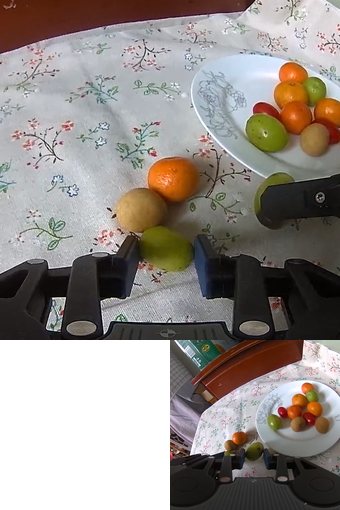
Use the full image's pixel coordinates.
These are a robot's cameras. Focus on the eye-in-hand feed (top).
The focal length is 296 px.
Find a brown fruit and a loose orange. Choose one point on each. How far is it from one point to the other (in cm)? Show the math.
Brown fruit: pixel (141, 209), depth ≈ 16.7 cm
Loose orange: pixel (173, 179), depth ≈ 18.0 cm
Difference across the image ≈ 2.5 cm
Depth difference = 18.0 - 16.7 = 1.3 cm
Straight-line distance = sqrt(difference across the image^2 + depth difference^2) = sqrt(2.5^2 + 1.3^2) = 2.8 cm
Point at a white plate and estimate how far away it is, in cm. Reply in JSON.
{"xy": [219, 96], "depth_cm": 26.5}
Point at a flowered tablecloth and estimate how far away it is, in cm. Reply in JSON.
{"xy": [10, 135], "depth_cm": 22.3}
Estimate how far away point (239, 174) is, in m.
0.220
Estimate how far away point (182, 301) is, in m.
0.155
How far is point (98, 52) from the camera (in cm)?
29.8
